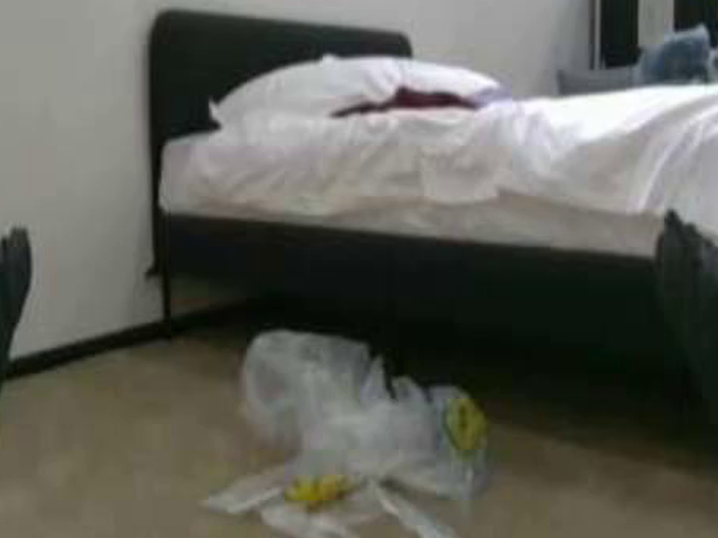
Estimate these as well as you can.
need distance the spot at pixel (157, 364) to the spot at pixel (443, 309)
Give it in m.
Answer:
0.92
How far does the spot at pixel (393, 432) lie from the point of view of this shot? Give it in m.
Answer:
1.49
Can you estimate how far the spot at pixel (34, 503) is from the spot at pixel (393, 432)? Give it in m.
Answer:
0.70
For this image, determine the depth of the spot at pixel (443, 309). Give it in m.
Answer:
1.88
